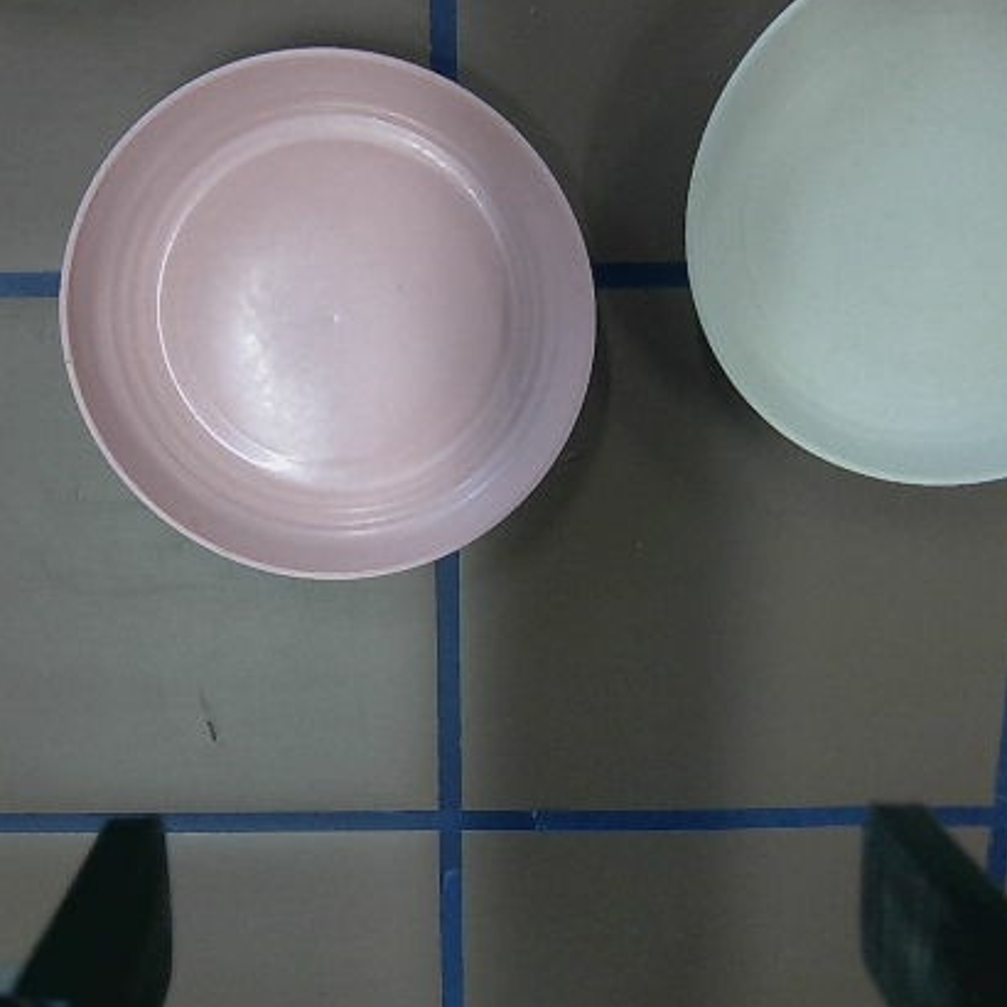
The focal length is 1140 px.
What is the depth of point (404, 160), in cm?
43.2
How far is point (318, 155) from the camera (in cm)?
43.2
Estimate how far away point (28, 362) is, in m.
0.46
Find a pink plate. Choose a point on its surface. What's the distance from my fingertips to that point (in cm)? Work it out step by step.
Where the fingertips would meet: pixel (507, 835), depth ≈ 16.0 cm
Pink plate: pixel (327, 305), depth ≈ 44.8 cm
Ahead = object depth - fingertip depth = 44.8 - 16.0 = 28.8 cm
Right of the fingertips ≈ -4.8 cm
Down from the fingertips ≈ -10.5 cm
Straight-line distance = sqrt(ahead^2 + right^2 + down^2) = sqrt(28.8^2 + (-4.8)^2 + (-10.5)^2) = 31.0 cm
